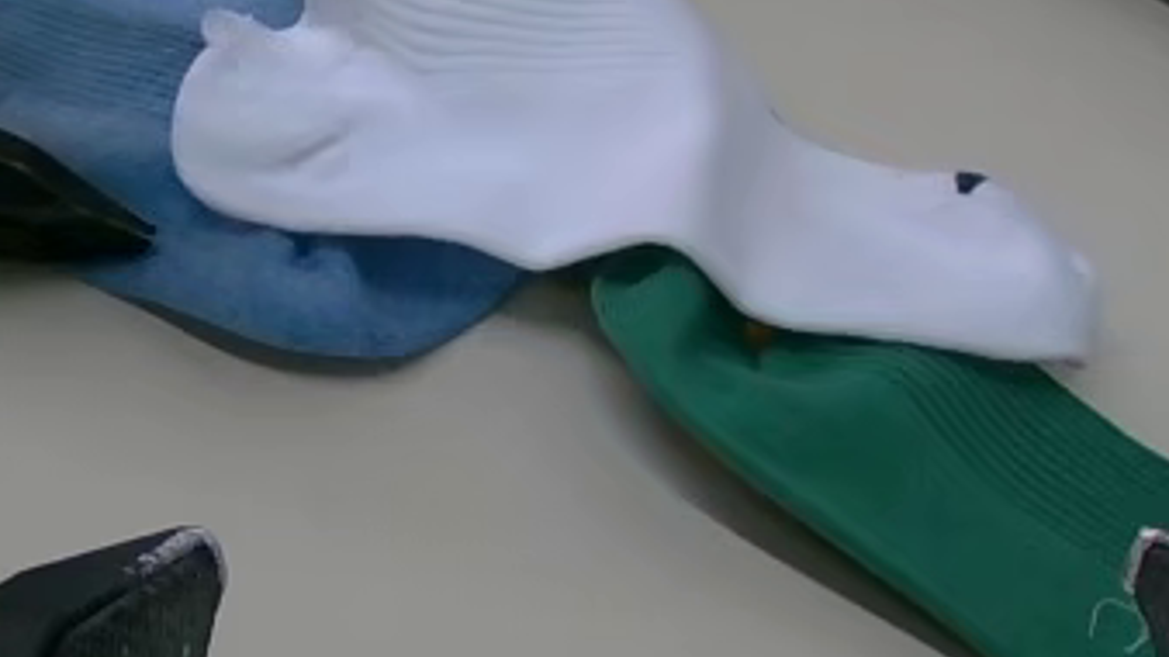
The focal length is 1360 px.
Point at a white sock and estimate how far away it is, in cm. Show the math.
Position in the image: (496, 91)
Opposite edges: (204, 27), (1056, 240)
Apparent span = √((1056 − 204)² + (240 − 27)²) = 878 px
Actual span ≈ 18.2 cm
Depth = focal length × actual span / apparent span = 1360 × 18.2 / 878 = 28.2 cm
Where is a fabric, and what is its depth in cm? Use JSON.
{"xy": [53, 43], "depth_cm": 27.8}
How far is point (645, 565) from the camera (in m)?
0.221
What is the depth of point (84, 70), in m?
0.273
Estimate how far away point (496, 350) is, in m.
0.252
